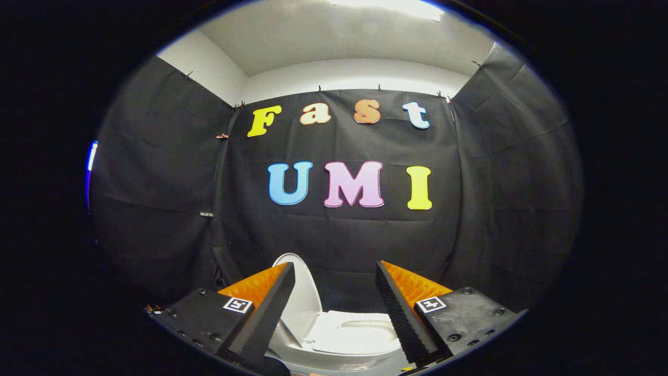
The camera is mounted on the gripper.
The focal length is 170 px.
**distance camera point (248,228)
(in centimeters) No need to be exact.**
101 cm

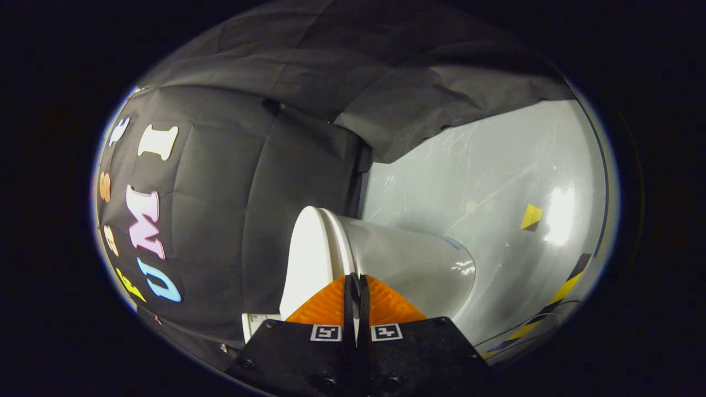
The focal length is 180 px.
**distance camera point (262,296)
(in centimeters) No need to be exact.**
64 cm

